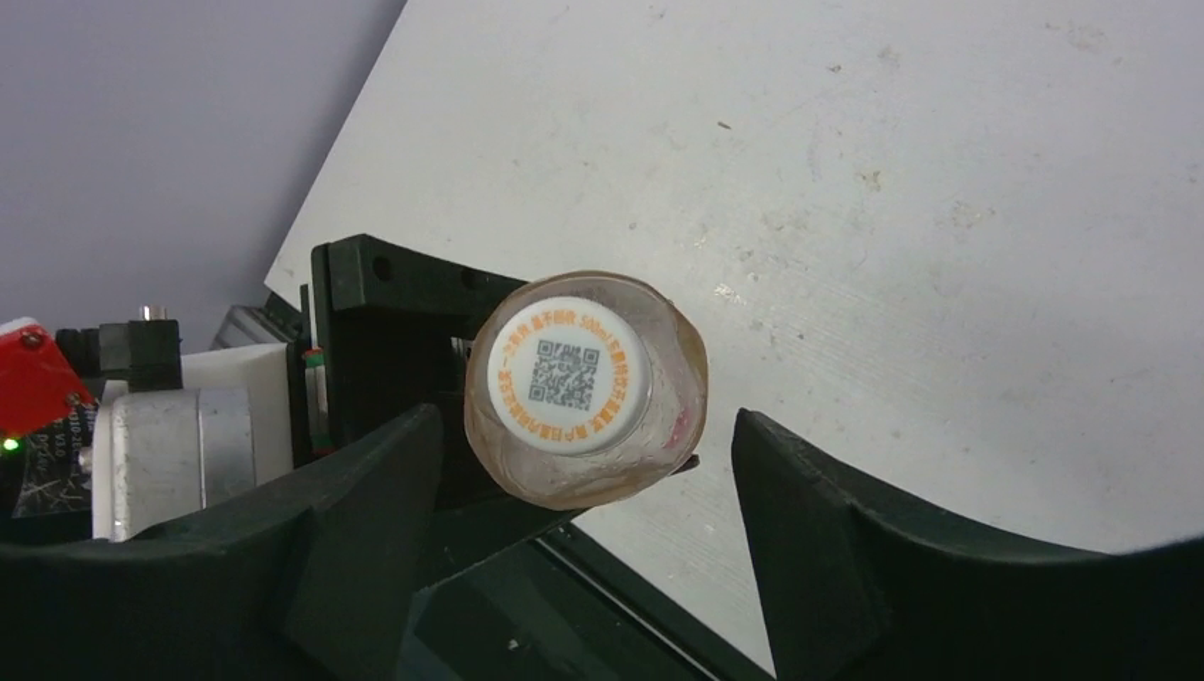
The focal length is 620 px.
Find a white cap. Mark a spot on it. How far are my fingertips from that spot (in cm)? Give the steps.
Where the fingertips would meet: at (584, 415), depth ≈ 14.9 cm
White cap: at (570, 369), depth ≈ 11.4 cm
Ahead = object depth - fingertip depth = 11.4 - 14.9 = -3.5 cm
Right of the fingertips ≈ -0.2 cm
Down from the fingertips ≈ -1.3 cm
Straight-line distance = √(ahead² + right² + down²) = √((-3.5)² + (-0.2)² + (-1.3)²) = 3.7 cm
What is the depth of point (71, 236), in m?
0.529
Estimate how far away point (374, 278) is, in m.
0.174
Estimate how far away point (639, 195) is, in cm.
52.6
